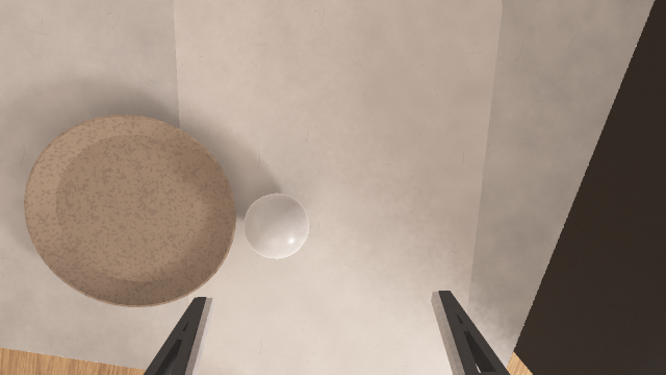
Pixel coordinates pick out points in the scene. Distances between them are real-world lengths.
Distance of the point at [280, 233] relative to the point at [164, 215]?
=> 0.135 m.
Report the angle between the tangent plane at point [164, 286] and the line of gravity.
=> 54°.
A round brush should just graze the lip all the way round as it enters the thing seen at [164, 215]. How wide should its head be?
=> 0.199 m.
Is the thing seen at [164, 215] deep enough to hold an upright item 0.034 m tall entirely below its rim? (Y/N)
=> N.
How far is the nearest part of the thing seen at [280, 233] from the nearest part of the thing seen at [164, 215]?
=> 0.010 m.
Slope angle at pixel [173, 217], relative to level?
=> 0°.
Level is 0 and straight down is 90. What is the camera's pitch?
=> 74°.
